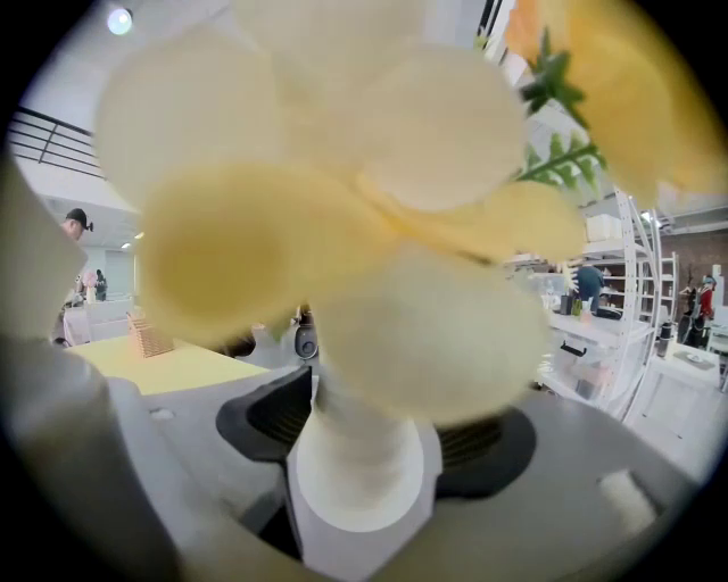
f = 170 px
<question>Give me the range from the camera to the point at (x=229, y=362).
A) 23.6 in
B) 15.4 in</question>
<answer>B</answer>
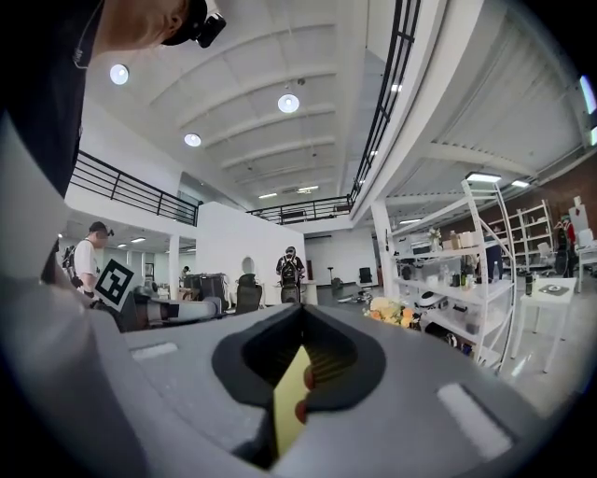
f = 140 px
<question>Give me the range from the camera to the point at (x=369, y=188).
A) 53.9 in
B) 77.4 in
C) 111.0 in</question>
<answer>C</answer>
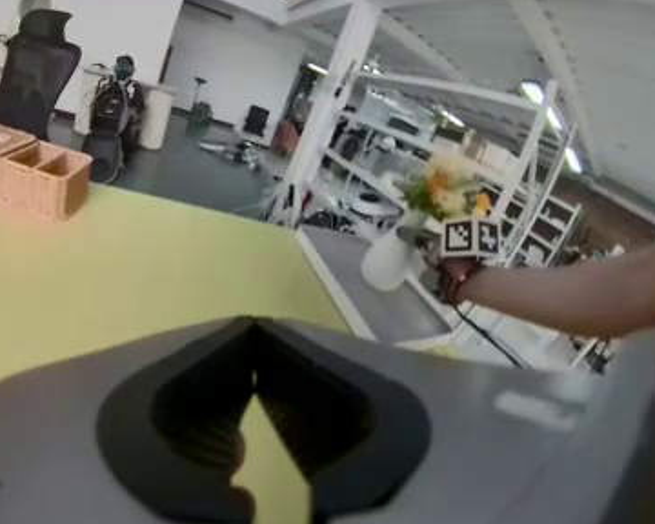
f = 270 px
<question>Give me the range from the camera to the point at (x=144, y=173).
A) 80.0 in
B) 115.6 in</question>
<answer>A</answer>
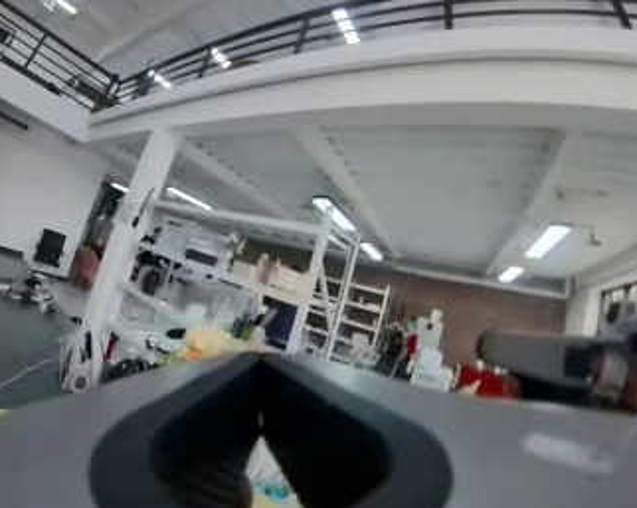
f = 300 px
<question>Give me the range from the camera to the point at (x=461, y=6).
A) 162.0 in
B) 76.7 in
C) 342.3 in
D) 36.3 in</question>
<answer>B</answer>
